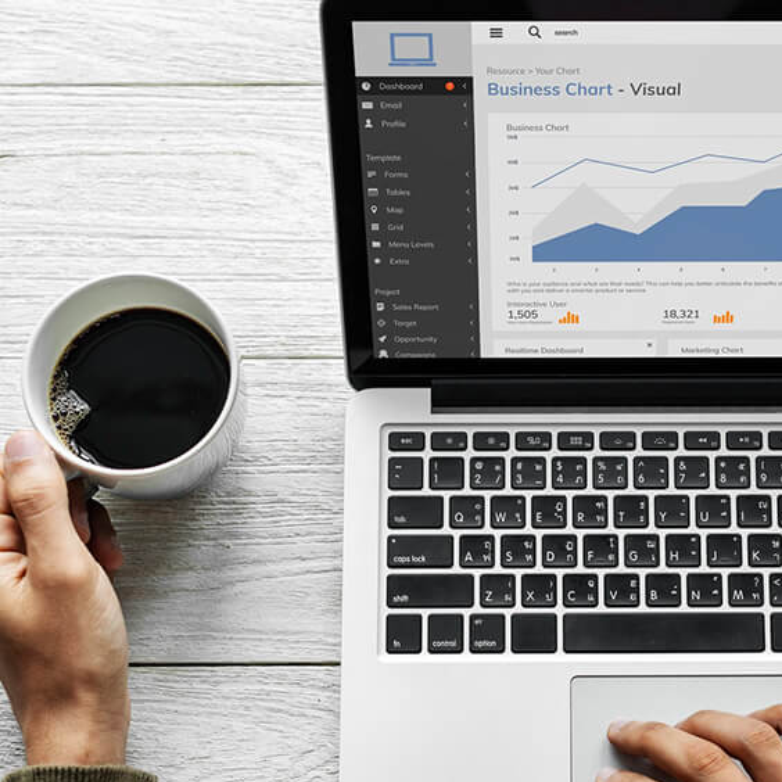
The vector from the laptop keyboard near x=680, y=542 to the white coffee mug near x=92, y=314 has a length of 0.286 m.
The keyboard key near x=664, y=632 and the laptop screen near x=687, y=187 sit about 0.200 m from each other.
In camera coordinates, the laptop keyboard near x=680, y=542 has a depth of 0.799 m.
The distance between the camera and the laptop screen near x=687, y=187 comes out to 0.756 m.
